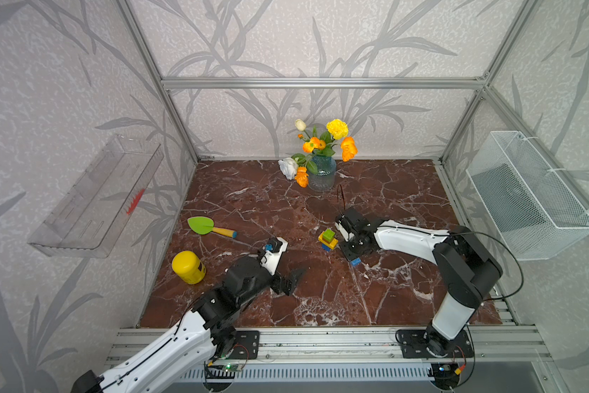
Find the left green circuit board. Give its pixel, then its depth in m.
(227, 367), 0.717 m
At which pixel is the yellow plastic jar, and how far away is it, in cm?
(186, 264), 79.9 cm
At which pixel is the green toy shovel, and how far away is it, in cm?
(200, 225), 100.4 cm
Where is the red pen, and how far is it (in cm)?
(134, 203), 68.3 cm
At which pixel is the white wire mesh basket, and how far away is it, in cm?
(541, 227), 61.9 cm
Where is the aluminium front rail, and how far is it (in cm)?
(504, 345), 76.7 cm
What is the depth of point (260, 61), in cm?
92.2
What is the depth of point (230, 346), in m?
0.672
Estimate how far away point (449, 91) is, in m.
1.018
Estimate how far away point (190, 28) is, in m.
0.835
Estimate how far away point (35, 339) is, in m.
0.545
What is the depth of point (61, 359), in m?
0.600
